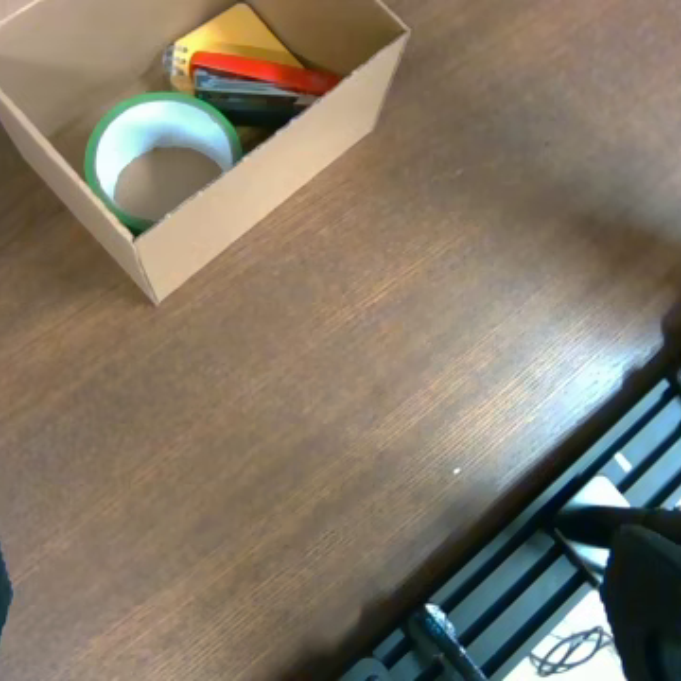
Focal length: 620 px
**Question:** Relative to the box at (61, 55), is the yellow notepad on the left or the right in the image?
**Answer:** right

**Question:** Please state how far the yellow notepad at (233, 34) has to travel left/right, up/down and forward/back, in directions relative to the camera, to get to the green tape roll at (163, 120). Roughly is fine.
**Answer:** left 37 mm, down 72 mm and back 39 mm

